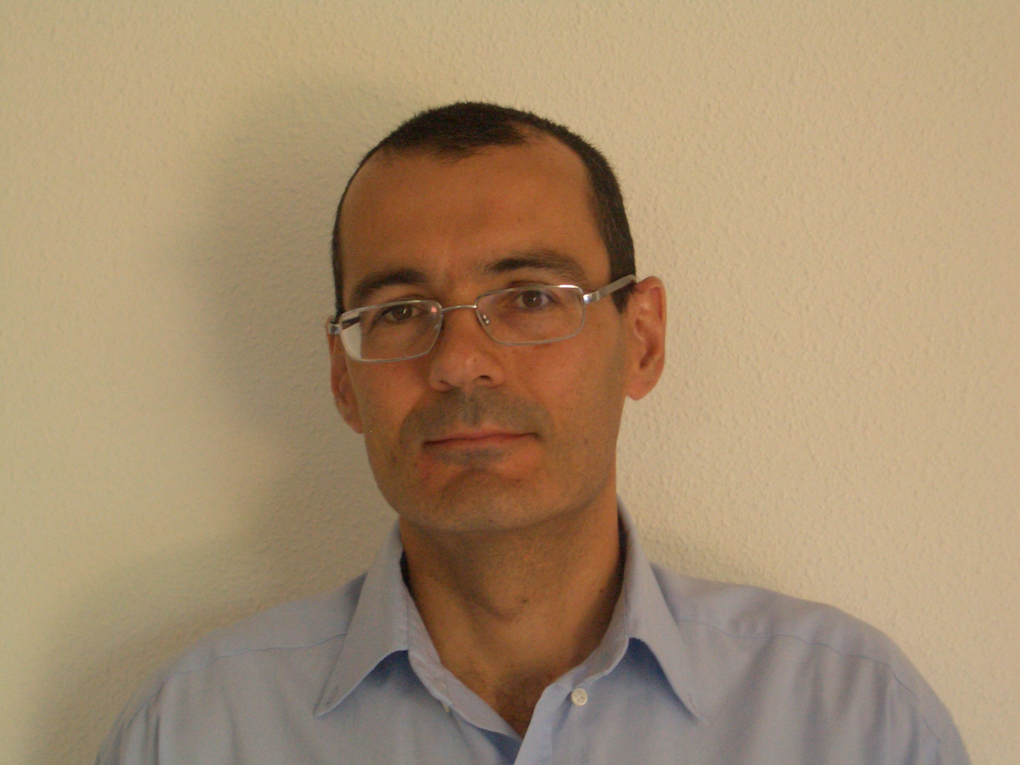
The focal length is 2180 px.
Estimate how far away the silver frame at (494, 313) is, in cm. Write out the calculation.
Opposite edges: (326, 321), (636, 282)
Real size: about 16.3 cm
Size in the image = sqrt((636 - 326)^2 + (321 - 282)^2) = 312 px
Depth = focal length * real size / size in the image = 2180 * 16.3 / 312 = 113.9 cm
